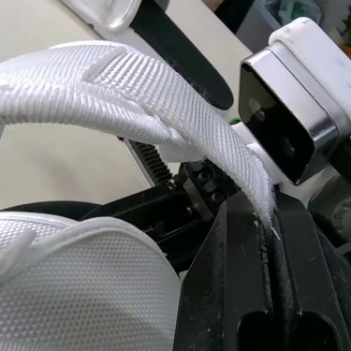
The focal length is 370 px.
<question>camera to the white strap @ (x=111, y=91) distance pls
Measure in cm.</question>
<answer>About 6.7 cm.</answer>
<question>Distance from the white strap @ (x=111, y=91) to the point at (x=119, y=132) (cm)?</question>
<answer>About 0.7 cm.</answer>
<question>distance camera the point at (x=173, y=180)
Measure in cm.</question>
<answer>About 16.6 cm.</answer>
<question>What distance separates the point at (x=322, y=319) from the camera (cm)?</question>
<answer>About 5.5 cm.</answer>
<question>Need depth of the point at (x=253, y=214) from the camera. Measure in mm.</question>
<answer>About 76 mm.</answer>
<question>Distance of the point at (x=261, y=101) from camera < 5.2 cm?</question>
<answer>No.</answer>
